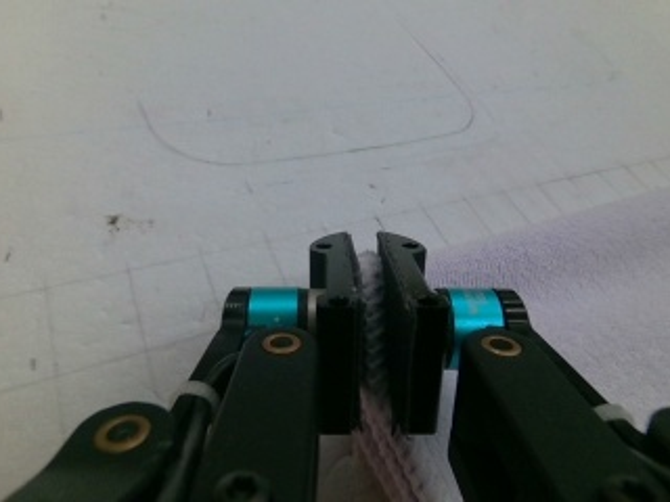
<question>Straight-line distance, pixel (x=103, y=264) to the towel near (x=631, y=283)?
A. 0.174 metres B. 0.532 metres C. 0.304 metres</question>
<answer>A. 0.174 metres</answer>
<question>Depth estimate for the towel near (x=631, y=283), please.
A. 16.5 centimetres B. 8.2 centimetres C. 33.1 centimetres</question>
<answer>A. 16.5 centimetres</answer>
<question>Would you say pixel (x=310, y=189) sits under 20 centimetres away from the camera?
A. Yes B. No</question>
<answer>A. Yes</answer>
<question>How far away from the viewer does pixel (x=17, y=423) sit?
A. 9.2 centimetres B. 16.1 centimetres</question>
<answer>A. 9.2 centimetres</answer>
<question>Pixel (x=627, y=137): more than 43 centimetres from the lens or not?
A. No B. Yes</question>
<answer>A. No</answer>
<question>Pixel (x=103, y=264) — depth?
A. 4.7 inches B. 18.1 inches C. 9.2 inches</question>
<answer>A. 4.7 inches</answer>
